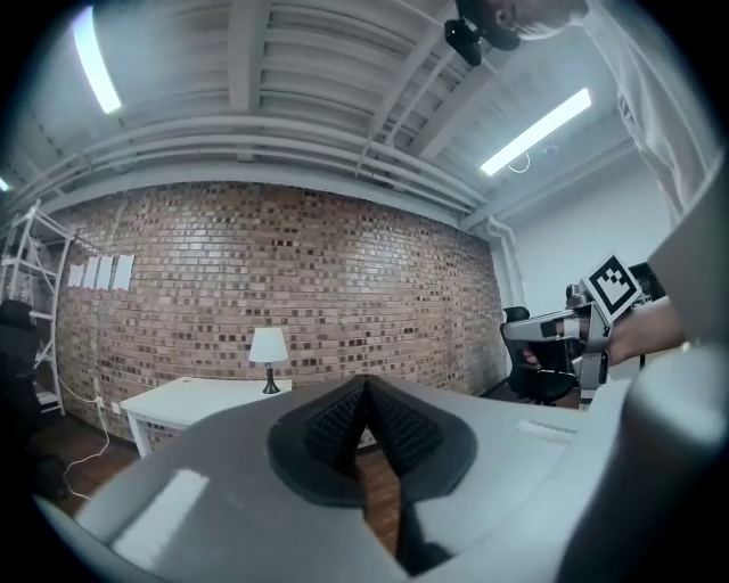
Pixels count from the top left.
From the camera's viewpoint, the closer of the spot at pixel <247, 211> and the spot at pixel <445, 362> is the spot at pixel <247, 211>.
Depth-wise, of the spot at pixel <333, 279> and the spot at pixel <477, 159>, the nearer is the spot at pixel <333, 279>.
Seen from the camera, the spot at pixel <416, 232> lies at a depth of 6.2 ft.
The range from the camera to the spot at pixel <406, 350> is 5.0 ft.
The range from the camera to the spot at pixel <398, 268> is 5.5 ft.
